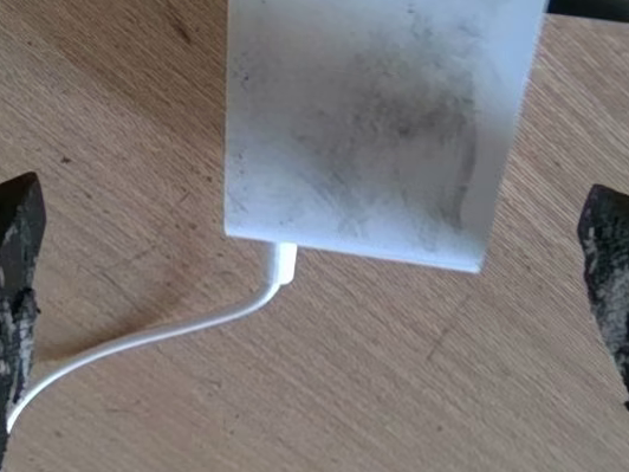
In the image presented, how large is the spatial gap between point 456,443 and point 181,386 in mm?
73

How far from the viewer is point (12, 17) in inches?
5.69

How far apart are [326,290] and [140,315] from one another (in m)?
0.05

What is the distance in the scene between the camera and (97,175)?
165 mm

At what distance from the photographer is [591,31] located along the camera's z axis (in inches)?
5.41

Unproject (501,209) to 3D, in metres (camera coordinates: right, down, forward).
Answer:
(0.037, -0.005, 0.161)

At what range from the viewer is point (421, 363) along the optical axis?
0.619 ft

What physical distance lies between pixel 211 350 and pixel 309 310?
3.0 centimetres

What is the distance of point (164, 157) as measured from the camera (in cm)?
16.1

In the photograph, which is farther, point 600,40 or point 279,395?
point 279,395

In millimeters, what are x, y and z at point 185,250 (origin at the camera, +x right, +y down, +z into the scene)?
(-30, 3, 175)

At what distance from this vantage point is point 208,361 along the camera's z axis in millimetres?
196

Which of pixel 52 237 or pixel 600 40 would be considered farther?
pixel 52 237

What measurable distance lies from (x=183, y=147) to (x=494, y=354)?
8.6cm

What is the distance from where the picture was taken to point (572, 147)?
15.1cm

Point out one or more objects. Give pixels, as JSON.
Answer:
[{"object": "adapter", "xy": [373, 72]}]

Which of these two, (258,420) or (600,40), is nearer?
(600,40)

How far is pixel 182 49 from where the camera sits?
146 mm
